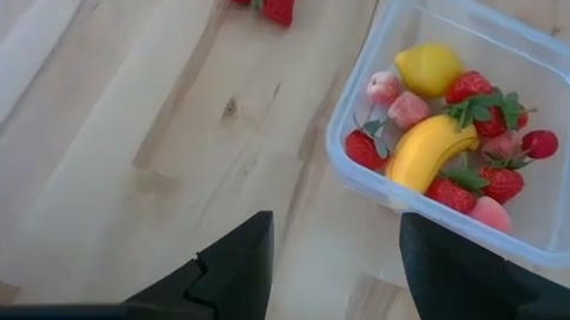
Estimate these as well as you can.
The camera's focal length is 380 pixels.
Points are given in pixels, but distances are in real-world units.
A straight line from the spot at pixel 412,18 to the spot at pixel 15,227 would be 36 centimetres long.
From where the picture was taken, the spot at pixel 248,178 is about 28 centimetres away.
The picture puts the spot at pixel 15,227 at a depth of 25 centimetres.
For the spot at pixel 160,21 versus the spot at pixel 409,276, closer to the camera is the spot at pixel 409,276.
